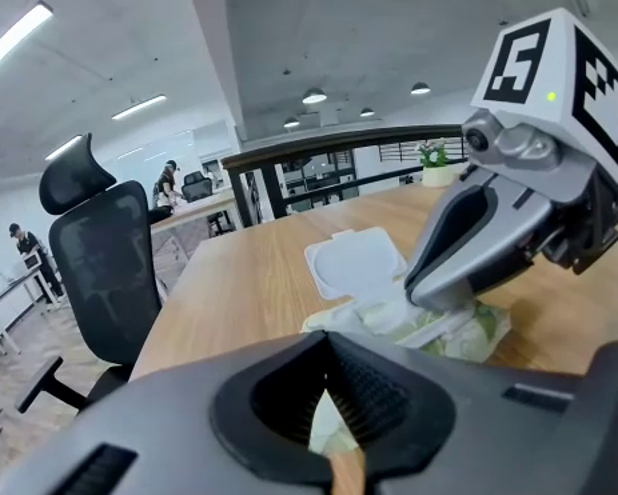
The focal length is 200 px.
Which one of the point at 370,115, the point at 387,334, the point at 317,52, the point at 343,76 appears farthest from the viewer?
the point at 370,115

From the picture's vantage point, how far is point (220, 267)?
0.438 m

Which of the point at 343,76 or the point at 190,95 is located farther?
the point at 343,76

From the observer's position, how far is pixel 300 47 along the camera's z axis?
282.6 centimetres

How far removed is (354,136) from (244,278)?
77.5 centimetres

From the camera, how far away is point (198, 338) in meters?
0.251

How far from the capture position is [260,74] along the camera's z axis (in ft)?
11.243

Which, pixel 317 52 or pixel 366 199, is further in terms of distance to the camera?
pixel 317 52

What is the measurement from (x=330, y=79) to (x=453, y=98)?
3518mm

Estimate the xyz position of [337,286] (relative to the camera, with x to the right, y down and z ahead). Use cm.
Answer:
(2.5, 3.5, 17.7)

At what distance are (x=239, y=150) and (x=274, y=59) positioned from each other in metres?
2.217

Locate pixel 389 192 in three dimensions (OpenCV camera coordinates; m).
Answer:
(0.302, -0.206, 0.710)

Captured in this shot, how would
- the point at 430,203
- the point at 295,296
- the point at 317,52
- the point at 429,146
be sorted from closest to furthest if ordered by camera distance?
1. the point at 295,296
2. the point at 430,203
3. the point at 429,146
4. the point at 317,52

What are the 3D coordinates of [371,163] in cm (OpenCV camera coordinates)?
(240.4, -324.4, 714.9)

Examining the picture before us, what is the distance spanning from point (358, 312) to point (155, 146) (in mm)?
5785

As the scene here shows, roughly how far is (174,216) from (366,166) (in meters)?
7.224

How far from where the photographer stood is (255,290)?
330 mm

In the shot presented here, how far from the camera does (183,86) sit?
3.139m

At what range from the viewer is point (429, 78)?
13.030 ft

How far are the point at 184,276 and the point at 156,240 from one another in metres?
1.992

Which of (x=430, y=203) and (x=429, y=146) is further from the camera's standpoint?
(x=429, y=146)

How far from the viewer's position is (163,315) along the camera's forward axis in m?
0.313

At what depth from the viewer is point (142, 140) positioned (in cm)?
374.7
